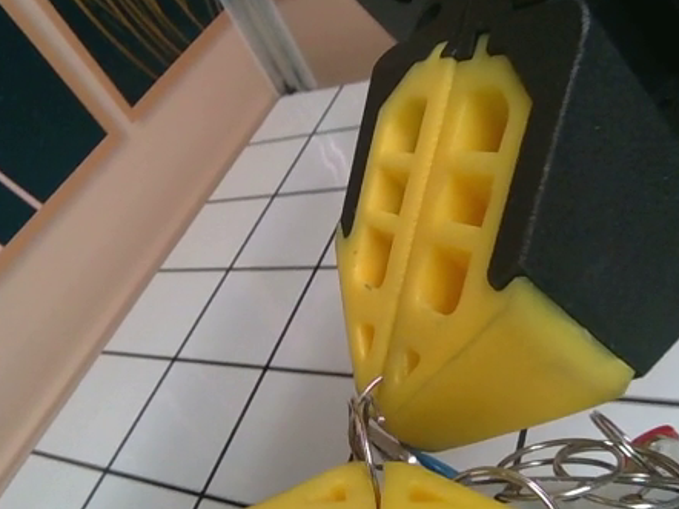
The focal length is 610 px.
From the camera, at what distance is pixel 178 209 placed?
27.59 inches

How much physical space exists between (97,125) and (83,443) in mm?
314

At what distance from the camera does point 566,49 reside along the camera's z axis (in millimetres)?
78

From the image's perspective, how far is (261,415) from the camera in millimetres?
424

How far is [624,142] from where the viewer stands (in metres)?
0.082

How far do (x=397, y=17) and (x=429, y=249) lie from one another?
0.220ft

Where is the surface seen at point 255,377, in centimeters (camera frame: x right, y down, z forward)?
(-6.2, 9.2, 45.4)

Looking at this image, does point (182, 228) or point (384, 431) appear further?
point (182, 228)

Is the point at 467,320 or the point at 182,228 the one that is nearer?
the point at 467,320

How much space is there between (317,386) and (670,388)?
22.2cm

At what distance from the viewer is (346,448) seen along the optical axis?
375 mm

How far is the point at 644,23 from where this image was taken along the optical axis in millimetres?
95

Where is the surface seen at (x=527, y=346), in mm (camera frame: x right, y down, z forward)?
(27, 13, 84)

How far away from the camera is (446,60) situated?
10.2 cm

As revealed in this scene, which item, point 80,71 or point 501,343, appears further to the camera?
point 80,71

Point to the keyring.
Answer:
(363, 432)

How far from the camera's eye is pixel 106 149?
631 mm

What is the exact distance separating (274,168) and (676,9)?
0.591 metres
